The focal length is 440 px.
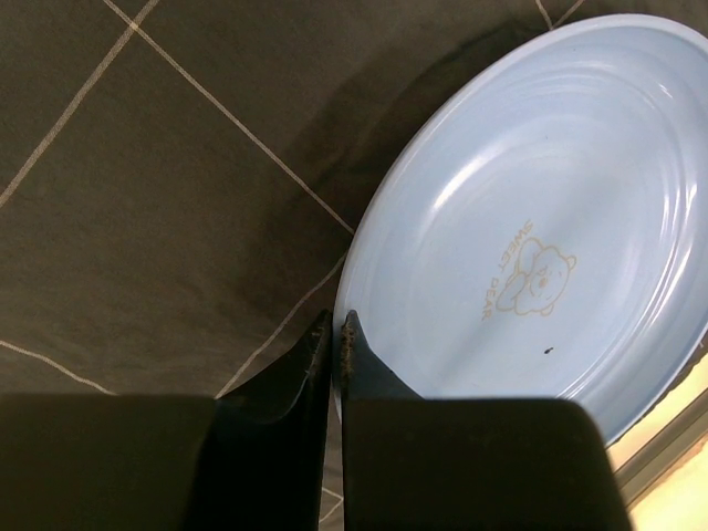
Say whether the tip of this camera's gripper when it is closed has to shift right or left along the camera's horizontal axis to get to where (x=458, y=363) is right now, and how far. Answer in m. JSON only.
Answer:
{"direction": "right", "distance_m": 0.052}

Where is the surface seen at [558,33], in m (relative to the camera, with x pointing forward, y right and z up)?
(0.127, 0.060, 0.070)

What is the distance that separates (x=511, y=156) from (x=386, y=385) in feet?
0.352

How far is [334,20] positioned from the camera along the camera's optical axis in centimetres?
12.4

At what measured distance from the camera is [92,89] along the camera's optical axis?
11.3cm

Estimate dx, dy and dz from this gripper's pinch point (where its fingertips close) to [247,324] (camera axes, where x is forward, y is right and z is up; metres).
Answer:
(0.007, -0.032, -0.003)

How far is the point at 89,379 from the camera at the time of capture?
147 mm

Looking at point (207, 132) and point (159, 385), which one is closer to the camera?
point (207, 132)

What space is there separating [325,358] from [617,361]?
0.191 meters

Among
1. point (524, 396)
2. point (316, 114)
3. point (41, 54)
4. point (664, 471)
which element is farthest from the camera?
point (664, 471)

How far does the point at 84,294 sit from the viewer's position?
0.440 ft

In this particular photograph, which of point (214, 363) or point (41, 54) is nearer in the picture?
point (41, 54)

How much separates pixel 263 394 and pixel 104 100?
9.1 cm

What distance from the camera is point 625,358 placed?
0.732ft

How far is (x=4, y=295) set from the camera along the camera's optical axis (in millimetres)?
127

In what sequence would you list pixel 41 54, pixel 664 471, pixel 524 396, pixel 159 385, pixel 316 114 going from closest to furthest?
1. pixel 41 54
2. pixel 316 114
3. pixel 159 385
4. pixel 524 396
5. pixel 664 471

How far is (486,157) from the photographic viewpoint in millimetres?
152

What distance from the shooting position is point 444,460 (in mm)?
31

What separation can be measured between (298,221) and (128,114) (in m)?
0.058

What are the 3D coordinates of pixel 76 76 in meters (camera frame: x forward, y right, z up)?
(0.111, -0.071, 0.050)

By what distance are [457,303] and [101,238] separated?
0.129 metres

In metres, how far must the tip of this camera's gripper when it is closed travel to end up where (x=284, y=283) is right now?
0.022

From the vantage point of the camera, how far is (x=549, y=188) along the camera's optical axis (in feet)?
0.554

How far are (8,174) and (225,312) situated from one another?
0.072 m

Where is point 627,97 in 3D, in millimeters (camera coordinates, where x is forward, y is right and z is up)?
(158, 101, 63)

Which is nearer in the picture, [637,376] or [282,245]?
[282,245]

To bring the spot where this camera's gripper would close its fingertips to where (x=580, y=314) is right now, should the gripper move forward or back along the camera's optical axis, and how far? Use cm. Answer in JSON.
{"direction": "forward", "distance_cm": 6.0}
